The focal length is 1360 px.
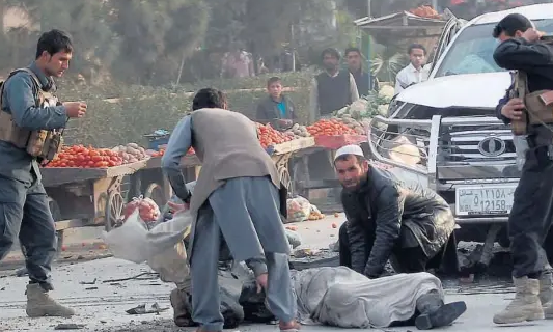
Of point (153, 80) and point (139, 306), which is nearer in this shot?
point (139, 306)

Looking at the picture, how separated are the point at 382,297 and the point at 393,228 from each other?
87cm

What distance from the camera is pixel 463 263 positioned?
35.3 ft

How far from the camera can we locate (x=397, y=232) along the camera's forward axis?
9.32 meters

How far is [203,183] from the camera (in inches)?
322

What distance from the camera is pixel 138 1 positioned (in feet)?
81.5

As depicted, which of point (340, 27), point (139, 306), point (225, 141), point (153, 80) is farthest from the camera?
point (340, 27)

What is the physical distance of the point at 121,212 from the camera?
47.5 feet

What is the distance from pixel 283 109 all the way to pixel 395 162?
7.31 metres

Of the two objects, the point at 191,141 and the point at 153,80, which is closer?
the point at 191,141

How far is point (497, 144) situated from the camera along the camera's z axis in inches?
406

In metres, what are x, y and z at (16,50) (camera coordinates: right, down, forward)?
(-4.09, -1.82, 21.30)

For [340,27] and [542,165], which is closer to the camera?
[542,165]

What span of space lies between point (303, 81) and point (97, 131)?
359 inches

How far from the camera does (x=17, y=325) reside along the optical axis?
918 cm

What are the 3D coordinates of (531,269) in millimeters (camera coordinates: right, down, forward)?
(1584, 641, 8428)

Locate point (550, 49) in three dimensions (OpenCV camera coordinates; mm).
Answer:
(1689, -720, 8371)

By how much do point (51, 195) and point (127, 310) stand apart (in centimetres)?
446

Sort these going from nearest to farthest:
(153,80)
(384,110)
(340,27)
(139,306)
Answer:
1. (139,306)
2. (384,110)
3. (153,80)
4. (340,27)

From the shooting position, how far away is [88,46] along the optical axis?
23611 millimetres

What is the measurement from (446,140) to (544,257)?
179cm

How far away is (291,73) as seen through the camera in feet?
91.5

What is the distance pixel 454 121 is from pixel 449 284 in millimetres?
1257
